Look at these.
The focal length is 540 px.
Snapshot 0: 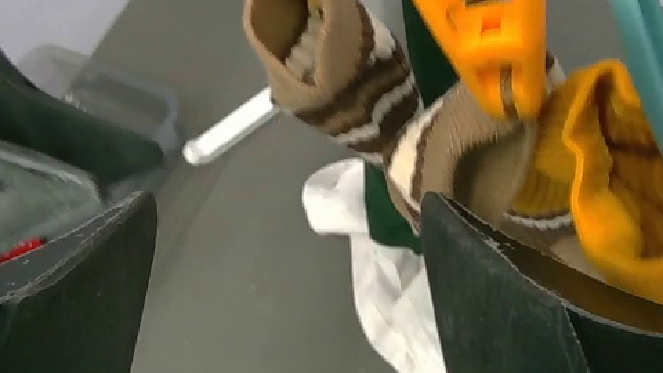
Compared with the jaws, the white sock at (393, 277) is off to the right.
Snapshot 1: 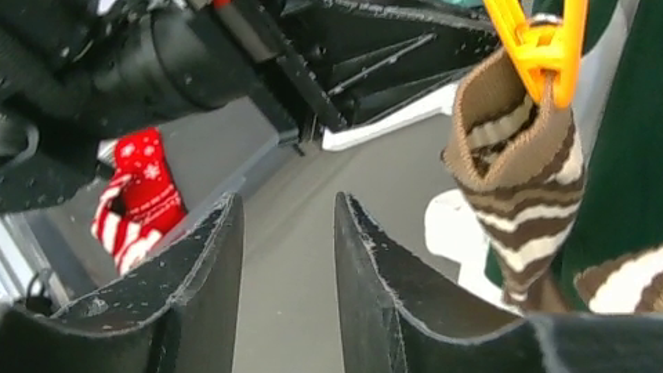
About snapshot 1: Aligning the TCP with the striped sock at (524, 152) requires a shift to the right.
